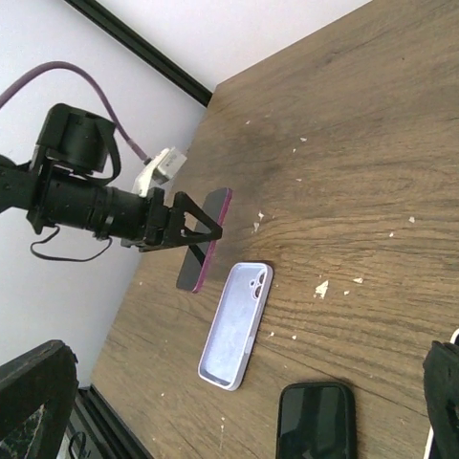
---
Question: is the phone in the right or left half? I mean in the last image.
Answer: right

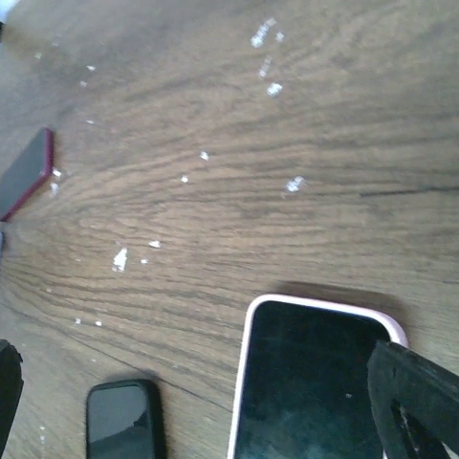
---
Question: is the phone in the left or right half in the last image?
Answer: right

